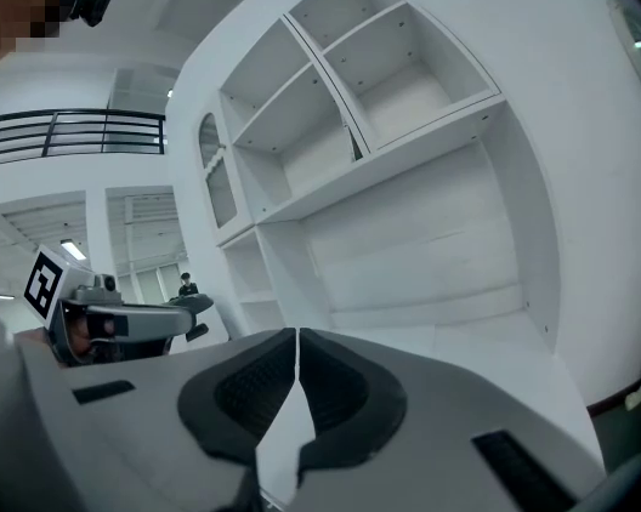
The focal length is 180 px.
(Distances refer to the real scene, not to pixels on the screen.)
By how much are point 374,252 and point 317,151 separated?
17.73 inches

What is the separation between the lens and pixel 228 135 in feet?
1.789

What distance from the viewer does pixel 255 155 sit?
0.633 meters

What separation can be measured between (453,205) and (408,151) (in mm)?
259

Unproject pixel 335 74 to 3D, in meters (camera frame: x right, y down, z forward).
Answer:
(0.051, -0.431, 0.321)

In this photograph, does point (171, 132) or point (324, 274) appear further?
point (171, 132)

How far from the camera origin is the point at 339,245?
72.0cm

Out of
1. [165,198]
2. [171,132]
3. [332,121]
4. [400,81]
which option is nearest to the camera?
[400,81]

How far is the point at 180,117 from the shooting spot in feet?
4.409

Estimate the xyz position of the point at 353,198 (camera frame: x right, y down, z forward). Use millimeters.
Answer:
(124, -207, 643)

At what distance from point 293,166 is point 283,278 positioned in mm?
479

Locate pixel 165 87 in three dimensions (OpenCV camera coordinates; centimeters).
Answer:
(-291.6, -322.9, 190.8)

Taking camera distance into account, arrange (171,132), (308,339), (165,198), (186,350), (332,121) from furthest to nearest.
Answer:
(165,198) → (171,132) → (186,350) → (332,121) → (308,339)

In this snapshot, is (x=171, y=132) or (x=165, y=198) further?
(x=165, y=198)

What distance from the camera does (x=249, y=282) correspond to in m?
0.813

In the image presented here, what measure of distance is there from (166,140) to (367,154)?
2846mm

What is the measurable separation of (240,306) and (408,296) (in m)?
0.675

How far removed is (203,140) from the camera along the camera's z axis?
25.91 inches

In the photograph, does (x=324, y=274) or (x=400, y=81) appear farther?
(x=324, y=274)

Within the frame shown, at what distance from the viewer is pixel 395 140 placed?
0.311 m

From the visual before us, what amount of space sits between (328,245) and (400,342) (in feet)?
1.424

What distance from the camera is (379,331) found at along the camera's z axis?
644mm

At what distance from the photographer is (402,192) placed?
0.555 metres
